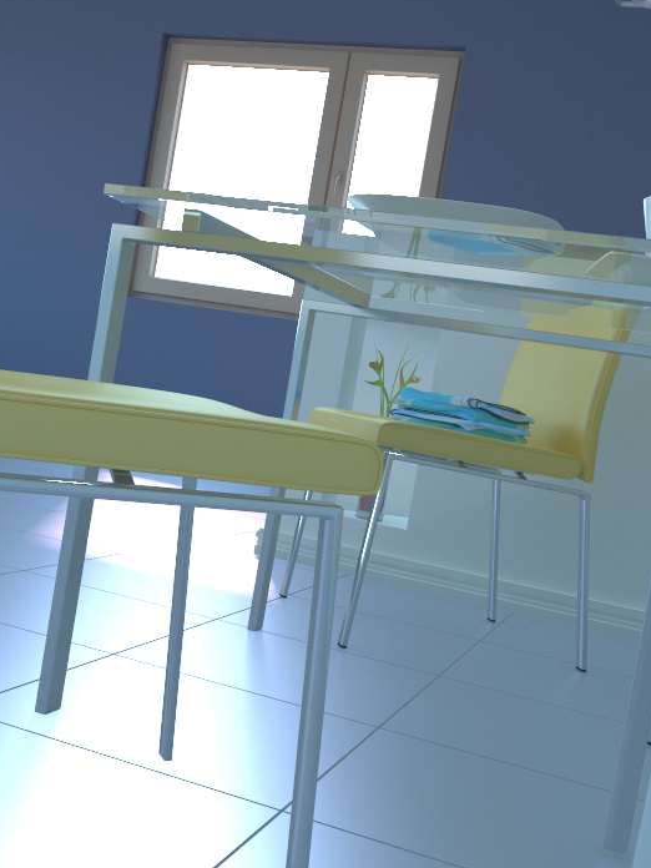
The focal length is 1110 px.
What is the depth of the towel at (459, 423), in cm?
202.7
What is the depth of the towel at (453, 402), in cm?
202.8
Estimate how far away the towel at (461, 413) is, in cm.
202.9
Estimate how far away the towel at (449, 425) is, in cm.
203.3
